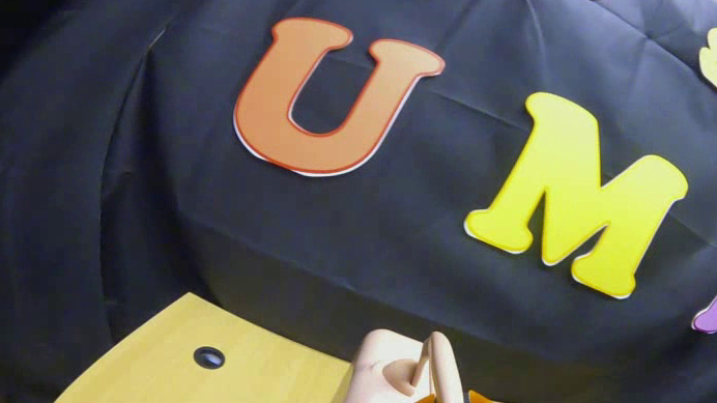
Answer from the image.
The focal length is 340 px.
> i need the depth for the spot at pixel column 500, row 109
42.9 centimetres
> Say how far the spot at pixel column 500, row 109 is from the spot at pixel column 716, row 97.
48.5 centimetres
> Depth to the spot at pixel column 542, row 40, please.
40.5 centimetres
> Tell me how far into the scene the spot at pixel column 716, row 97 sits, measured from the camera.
32.1 centimetres
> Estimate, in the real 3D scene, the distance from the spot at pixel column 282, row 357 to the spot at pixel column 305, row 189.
30.8 centimetres
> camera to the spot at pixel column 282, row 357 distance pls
48.1 centimetres
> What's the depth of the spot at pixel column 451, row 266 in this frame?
45.3 centimetres
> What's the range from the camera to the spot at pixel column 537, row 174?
42.2 centimetres
